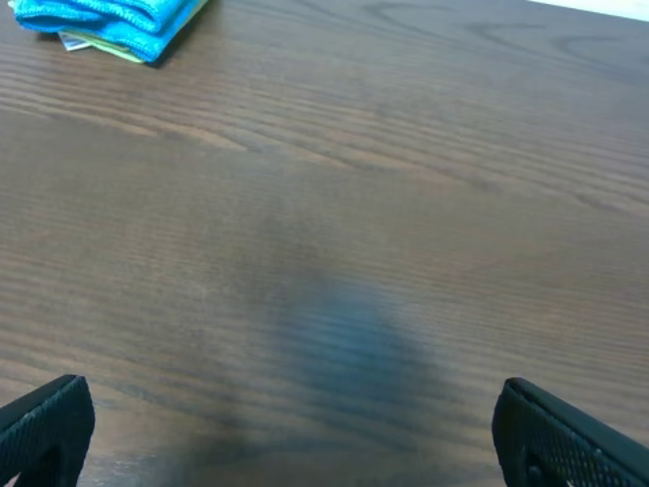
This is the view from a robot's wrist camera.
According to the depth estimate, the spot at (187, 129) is 30.2 cm from the camera.
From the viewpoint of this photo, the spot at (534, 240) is 29.6 cm away.
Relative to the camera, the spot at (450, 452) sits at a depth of 20.3 cm.
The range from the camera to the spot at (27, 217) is 23.5 cm.
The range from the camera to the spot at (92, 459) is 17.2 cm.
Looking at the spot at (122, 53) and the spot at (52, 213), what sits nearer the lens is the spot at (52, 213).
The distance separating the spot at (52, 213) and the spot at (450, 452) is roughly 24.4 cm.
